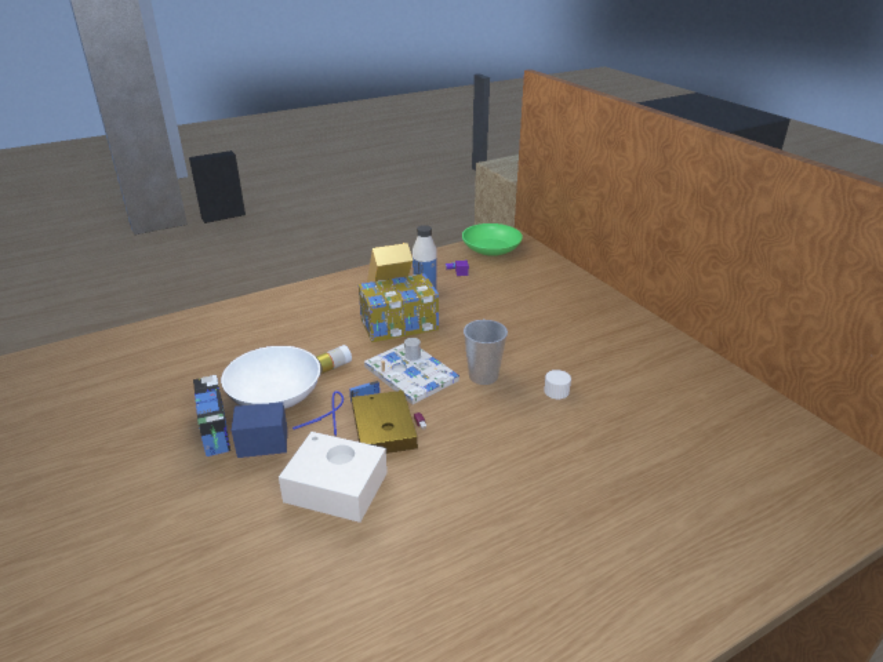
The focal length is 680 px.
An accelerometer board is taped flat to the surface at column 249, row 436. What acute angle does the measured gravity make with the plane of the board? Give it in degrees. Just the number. 0
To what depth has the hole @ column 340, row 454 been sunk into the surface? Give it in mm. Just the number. 18
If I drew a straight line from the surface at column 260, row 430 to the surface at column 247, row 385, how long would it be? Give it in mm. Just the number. 180
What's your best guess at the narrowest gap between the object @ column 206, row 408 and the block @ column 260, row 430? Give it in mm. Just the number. 11
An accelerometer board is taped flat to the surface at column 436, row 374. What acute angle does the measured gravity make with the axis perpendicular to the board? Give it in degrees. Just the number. 1
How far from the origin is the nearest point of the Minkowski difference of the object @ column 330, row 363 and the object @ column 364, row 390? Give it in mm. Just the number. 89
